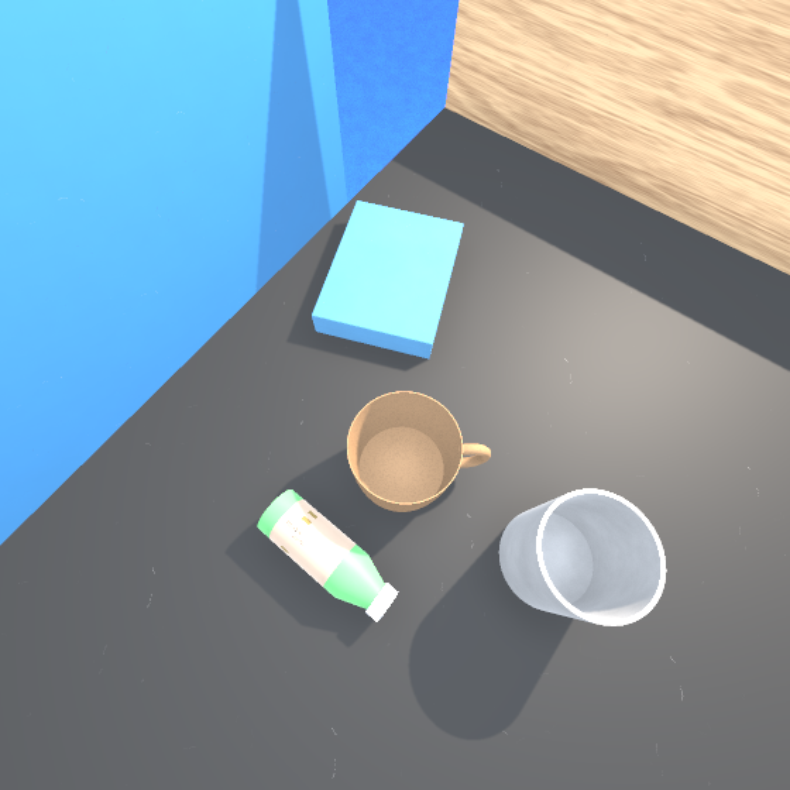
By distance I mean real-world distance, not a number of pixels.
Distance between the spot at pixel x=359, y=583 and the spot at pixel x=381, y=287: 31 centimeters
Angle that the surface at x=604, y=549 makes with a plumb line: 0 degrees
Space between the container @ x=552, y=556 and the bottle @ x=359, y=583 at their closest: 10 centimeters
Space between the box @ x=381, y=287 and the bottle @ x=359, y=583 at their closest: 18 centimeters
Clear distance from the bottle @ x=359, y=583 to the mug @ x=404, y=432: 4 centimeters
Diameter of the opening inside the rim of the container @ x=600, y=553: 9 centimeters
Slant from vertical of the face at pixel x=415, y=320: 90 degrees
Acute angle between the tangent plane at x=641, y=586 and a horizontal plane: 90 degrees
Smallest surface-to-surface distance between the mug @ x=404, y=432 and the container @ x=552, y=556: 6 centimeters
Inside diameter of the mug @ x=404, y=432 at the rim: 10 centimeters
